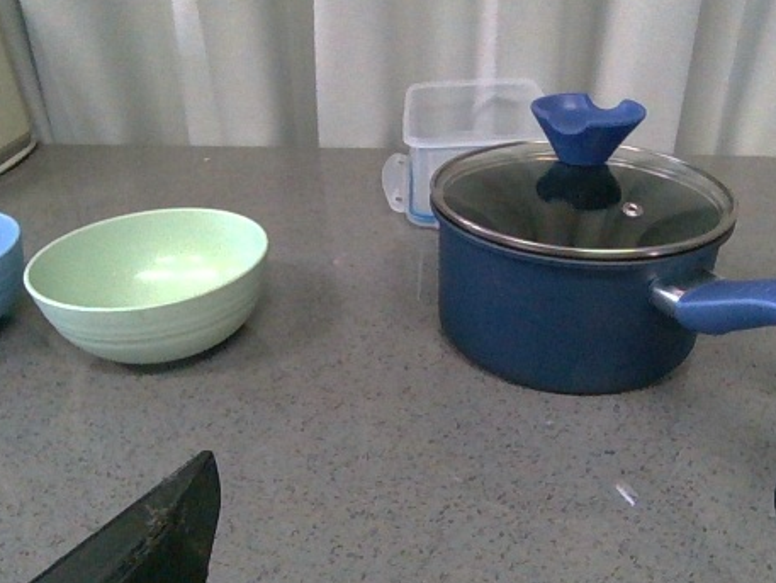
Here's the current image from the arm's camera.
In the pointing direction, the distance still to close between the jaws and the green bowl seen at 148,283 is 31 cm.
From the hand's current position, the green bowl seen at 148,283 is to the left.
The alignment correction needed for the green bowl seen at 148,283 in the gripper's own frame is 19 cm left and 13 cm down.
